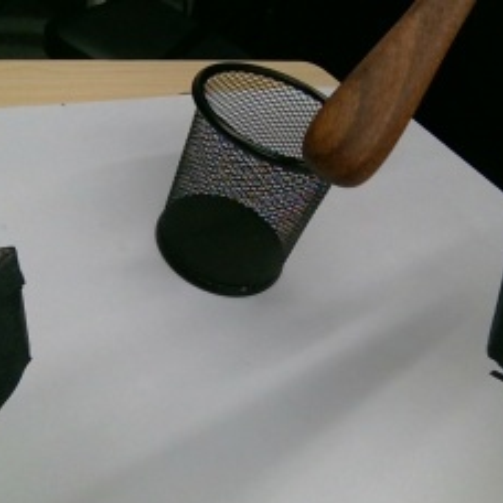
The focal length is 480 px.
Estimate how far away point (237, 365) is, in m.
0.249
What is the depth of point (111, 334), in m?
0.236
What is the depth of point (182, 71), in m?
0.497
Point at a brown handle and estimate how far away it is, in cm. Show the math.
Pixel: (365, 115)
Edges: (361, 62), (418, 105)
Size in the image = sqrt((418 - 361)^2 + (105 - 62)^2) = 71 px
Physical size: about 2.5 cm
Depth = focal length * physical size / size in the image = 480 * 2.5 / 71 = 16.9 cm
